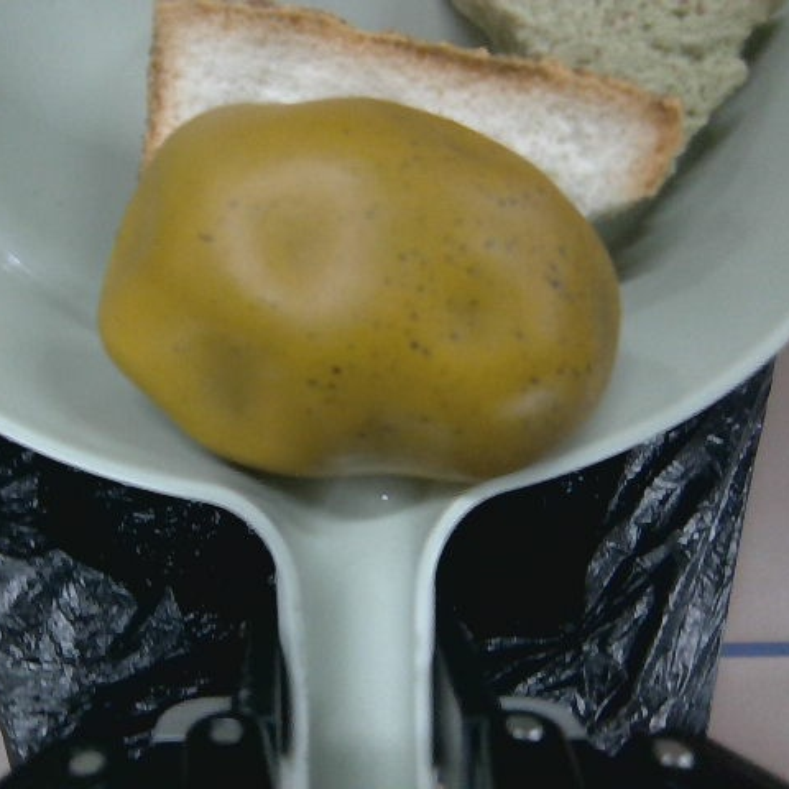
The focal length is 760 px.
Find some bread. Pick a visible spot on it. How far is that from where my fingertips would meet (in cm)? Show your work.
Where the fingertips would meet: at (355, 669), depth ≈ 16.0 cm
Bread: at (604, 138), depth ≈ 14.8 cm
Forward = object depth - fingertip depth = 14.8 - 16.0 = -1.2 cm
Right of the fingertips ≈ 4.7 cm
Down from the fingertips ≈ -10.7 cm
Straight-line distance = √(forward² + right² + down²) = √((-1.2)² + 4.7² + (-10.7)²) = 11.7 cm
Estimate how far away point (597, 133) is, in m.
0.148
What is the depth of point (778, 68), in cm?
16.1
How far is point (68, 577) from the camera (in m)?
0.311
